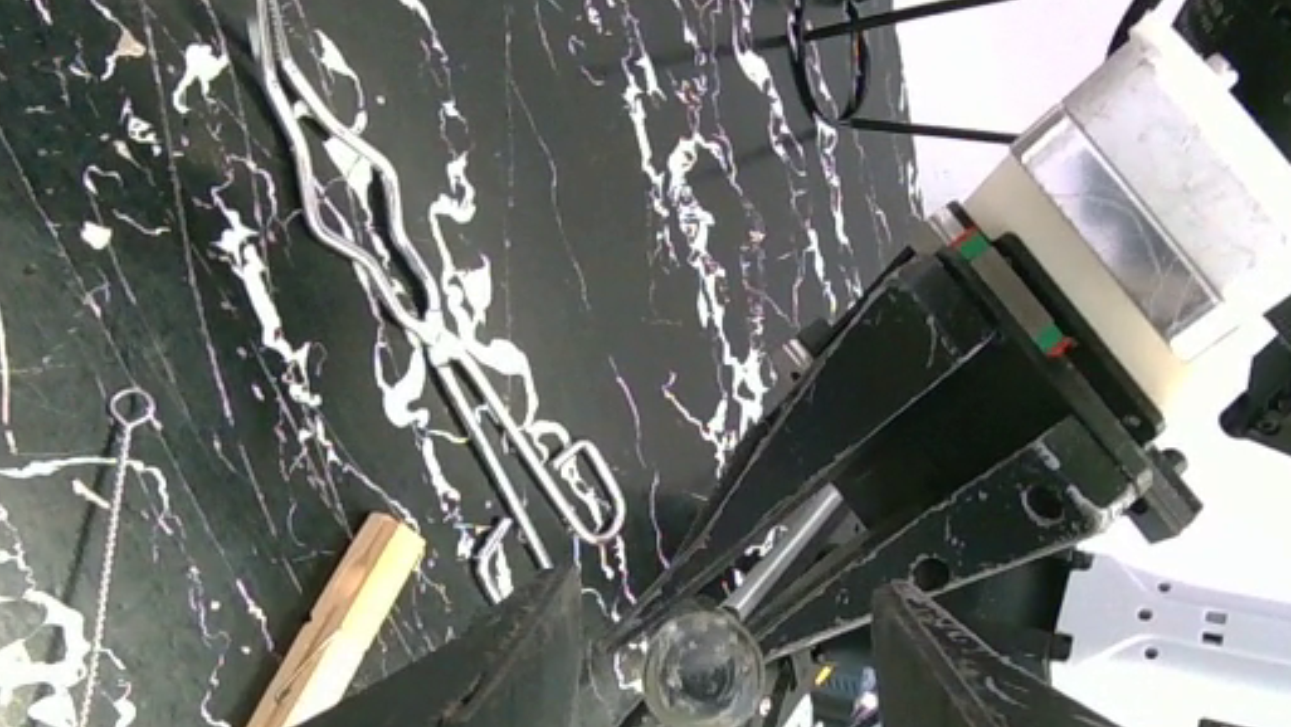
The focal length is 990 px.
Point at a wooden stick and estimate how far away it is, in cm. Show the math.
Position in the image: (373, 572)
Endpoints: (304, 627), (361, 659)
Span in pixels = √((361 - 304)² + (659 - 627)²) = 65 px
Physical span ≈ 2.0 cm
Distance from the camera = focal length × physical span / span in pixels = 990 × 2.0 / 65 = 30.5 cm
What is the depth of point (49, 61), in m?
0.231
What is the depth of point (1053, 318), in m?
0.190
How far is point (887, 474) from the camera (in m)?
0.237
